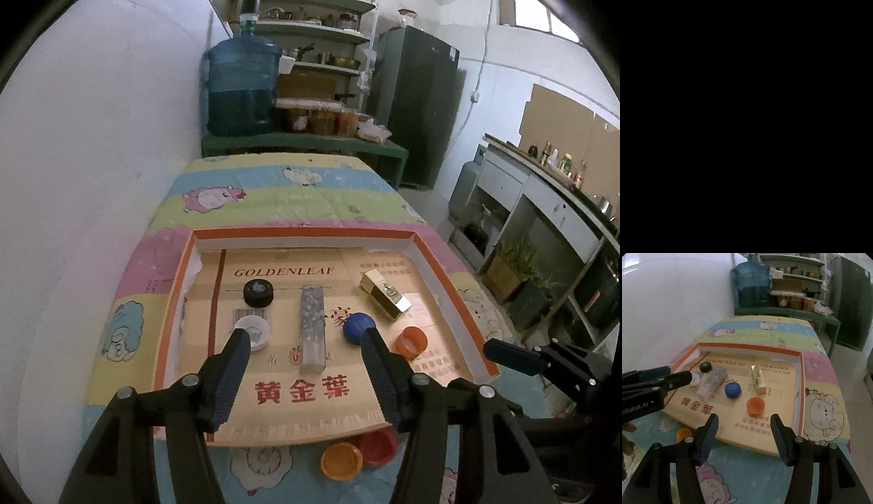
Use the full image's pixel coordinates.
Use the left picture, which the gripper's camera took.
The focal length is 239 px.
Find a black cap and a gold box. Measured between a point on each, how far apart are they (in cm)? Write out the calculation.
Black cap: pixel (258, 292), depth ≈ 22.2 cm
Gold box: pixel (385, 294), depth ≈ 23.5 cm
Gap across the image ≈ 12.6 cm
Depth gap = 23.5 - 22.2 = 1.3 cm
Distance = sqrt(gap across the image^2 + depth gap^2) = sqrt(12.6^2 + 1.3^2) = 12.7 cm
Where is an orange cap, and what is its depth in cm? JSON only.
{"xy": [412, 341], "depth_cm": 20.6}
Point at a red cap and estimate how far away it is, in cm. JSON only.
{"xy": [378, 446], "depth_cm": 13.8}
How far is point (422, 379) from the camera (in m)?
0.074
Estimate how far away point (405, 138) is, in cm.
165.8
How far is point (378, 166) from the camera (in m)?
1.835
